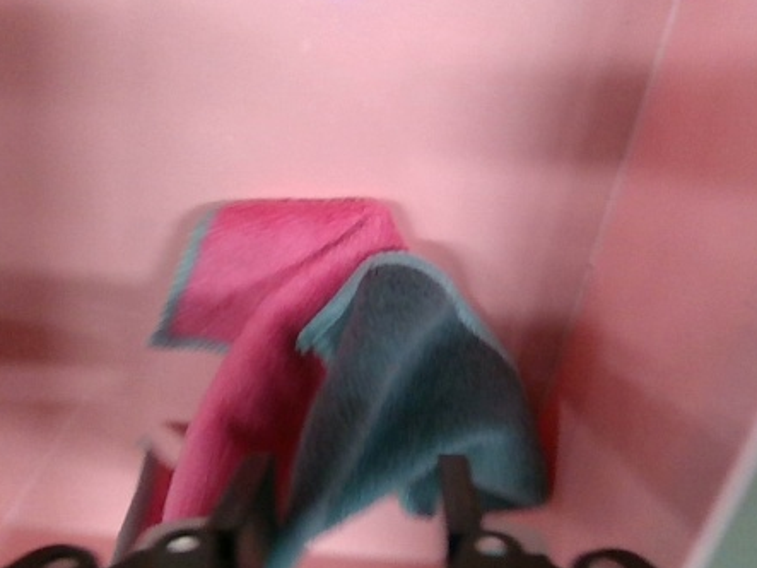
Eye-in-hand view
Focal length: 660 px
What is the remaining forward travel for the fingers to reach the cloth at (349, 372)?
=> About 21 mm.
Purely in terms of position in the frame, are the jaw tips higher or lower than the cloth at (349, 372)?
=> Lower.
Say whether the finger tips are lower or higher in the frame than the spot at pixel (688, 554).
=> Higher.
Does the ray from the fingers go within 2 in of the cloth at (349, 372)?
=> Yes.
